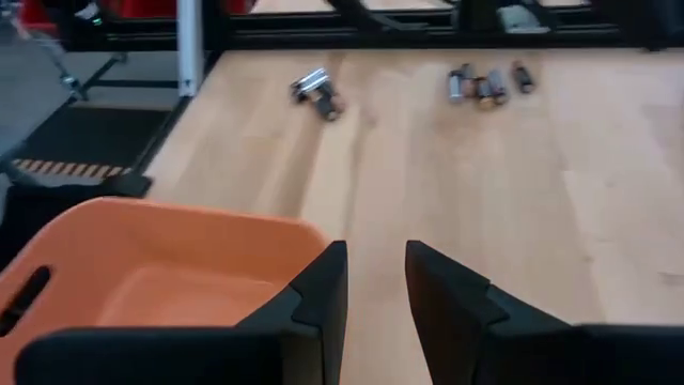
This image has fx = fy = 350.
[request] If the dark battery at 521,74 were pushed directly toward the centre of the photo, which way would it move in the image, left or right?
(a) left (b) right
[reply] (a) left
[request] If I flick the silvery cylindrical battery at 456,95 sideways toward whichever left-or-right border of the image is closest, does it go left or right?
(a) left (b) right
[reply] (b) right
[request] If the robot turned its wrist camera as little as possible so that the dark battery at 521,74 ended up dead centre, would it turn right or left?
(a) left (b) right
[reply] (b) right
[request] If the robot turned its wrist camera as little as possible so that the silvery cylindrical battery at 456,95 just slipped out of view, would it turn right or left?
(a) left (b) right
[reply] (a) left
